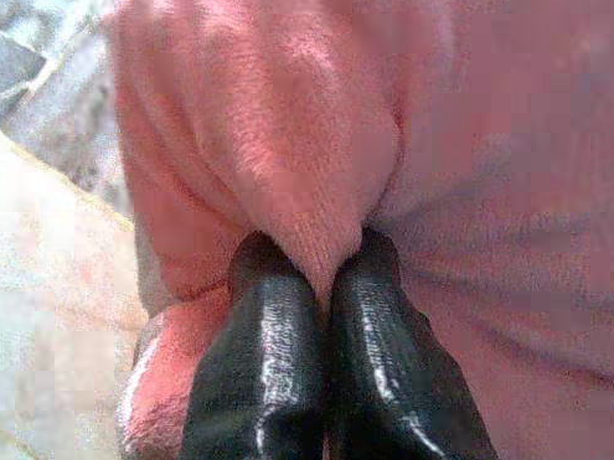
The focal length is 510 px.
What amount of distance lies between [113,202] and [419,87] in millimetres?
426

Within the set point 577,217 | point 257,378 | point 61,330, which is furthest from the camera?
point 61,330

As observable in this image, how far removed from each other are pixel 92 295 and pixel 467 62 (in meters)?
0.428

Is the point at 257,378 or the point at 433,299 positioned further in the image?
the point at 433,299

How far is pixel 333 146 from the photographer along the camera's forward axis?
0.075 meters

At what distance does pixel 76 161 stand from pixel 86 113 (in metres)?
0.051

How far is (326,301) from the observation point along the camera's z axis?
0.238 feet

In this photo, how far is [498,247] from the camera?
0.098m

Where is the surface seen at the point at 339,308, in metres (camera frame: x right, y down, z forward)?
(0.004, 0.011, 0.069)

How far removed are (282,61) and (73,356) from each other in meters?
0.430

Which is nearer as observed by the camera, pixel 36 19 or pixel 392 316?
pixel 392 316

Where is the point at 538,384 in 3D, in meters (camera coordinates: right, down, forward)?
(0.045, 0.030, 0.101)

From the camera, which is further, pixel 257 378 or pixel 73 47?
pixel 73 47

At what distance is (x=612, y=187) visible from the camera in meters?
0.090

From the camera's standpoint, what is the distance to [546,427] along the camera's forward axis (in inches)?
3.91

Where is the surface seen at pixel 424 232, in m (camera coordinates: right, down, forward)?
(0.022, 0.001, 0.098)

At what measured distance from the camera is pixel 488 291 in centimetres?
10.3

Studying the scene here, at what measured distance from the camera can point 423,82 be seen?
3.29 inches

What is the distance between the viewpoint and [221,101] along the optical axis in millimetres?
80

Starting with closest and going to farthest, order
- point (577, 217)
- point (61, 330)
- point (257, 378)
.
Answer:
point (257, 378) → point (577, 217) → point (61, 330)

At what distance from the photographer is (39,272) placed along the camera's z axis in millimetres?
449

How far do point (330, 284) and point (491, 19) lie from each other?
0.049m

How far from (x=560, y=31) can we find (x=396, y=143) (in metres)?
0.030
